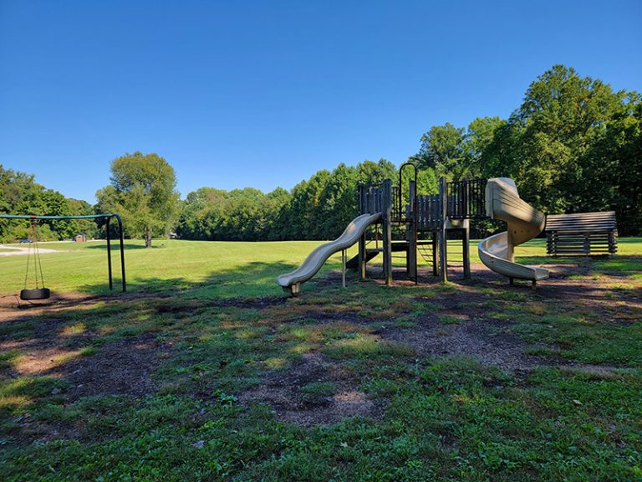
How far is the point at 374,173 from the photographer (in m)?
64.4

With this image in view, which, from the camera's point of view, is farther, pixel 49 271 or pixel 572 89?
pixel 572 89

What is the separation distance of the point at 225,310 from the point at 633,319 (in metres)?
8.17

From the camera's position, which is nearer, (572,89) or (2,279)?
(2,279)

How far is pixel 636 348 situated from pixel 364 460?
4.61m

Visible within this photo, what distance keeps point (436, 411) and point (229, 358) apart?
289 centimetres

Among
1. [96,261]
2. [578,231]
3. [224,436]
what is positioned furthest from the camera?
[96,261]

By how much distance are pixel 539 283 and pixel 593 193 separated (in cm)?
3586

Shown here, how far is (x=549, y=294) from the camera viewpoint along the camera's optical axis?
9.21 metres

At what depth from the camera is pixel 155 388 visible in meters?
4.05

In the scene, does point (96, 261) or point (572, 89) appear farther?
point (572, 89)

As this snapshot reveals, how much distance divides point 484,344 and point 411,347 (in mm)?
1141

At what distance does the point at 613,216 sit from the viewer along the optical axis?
64.4 ft

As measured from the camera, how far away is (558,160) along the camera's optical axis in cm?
3900

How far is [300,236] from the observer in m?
70.6

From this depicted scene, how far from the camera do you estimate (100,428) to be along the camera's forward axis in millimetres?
3223

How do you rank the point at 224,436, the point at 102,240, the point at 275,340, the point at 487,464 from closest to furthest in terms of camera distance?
the point at 487,464
the point at 224,436
the point at 275,340
the point at 102,240

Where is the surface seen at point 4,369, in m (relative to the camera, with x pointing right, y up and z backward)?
(-4.36, -1.77, -4.83)

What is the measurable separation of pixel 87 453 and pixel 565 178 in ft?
156

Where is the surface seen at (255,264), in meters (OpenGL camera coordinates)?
(-3.64, -1.32, -19.47)

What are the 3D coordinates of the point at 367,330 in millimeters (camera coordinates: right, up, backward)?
(821, -1589, -6203)

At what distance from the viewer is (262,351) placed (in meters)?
5.23

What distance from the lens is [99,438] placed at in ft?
10.0
